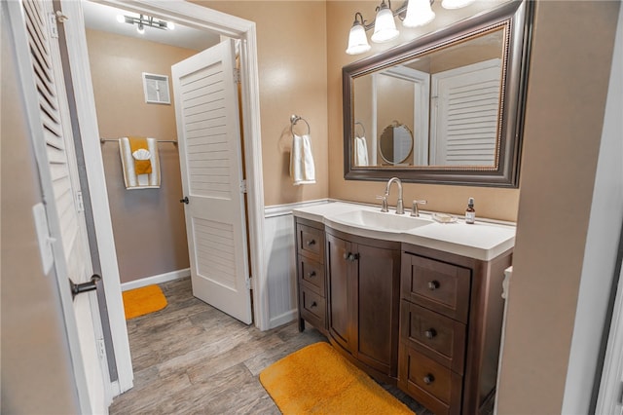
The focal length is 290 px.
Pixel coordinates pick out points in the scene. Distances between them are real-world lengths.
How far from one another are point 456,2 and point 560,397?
1647 mm

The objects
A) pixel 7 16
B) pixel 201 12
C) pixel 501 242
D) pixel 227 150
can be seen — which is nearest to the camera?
pixel 7 16

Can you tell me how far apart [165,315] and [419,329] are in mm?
2115

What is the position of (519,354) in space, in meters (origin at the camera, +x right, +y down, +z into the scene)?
(0.62, 0.44, 0.86)

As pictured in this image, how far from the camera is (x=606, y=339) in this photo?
0.91 metres

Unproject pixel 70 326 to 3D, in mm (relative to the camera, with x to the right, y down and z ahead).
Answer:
(-488, 241, 583)

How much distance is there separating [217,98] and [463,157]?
1693 mm

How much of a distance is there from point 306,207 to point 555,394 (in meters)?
1.76

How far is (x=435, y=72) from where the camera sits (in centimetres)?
165

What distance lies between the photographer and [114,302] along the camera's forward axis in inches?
62.1

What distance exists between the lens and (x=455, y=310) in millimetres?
1184

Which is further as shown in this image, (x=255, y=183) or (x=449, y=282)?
(x=255, y=183)

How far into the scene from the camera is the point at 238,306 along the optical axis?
91.0 inches

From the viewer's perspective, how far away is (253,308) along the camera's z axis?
89.1 inches

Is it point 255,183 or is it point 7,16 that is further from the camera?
point 255,183

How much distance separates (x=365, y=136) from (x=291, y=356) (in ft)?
5.29

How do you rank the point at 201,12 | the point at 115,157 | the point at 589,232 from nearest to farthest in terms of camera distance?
the point at 589,232 < the point at 201,12 < the point at 115,157

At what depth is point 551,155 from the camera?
0.74m

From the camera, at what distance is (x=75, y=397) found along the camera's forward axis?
60cm

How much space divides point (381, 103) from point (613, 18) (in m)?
1.41

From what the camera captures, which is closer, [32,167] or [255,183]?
[32,167]

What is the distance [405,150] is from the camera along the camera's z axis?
189 centimetres

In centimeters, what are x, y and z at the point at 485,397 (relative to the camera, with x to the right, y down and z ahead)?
(77, 85, 128)
